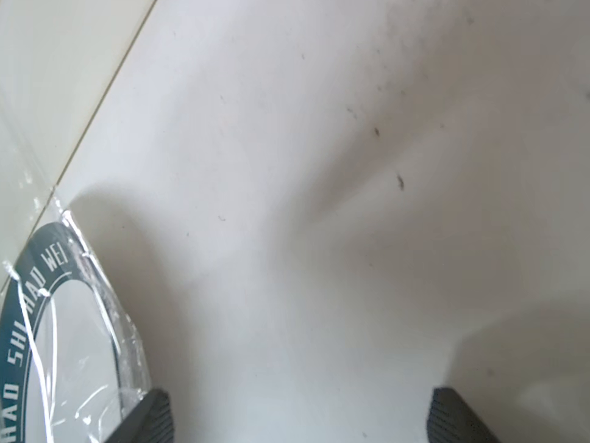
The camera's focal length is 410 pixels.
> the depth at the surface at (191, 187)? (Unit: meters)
I'd say 0.16 m.
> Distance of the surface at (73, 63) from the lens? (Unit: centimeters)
Maybe 17 cm.
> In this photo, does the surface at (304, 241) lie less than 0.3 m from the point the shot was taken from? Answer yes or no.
Yes
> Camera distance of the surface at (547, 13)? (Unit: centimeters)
8 cm.
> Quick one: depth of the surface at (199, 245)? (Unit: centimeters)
Estimated at 16 cm.
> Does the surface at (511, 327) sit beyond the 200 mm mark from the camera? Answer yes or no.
No
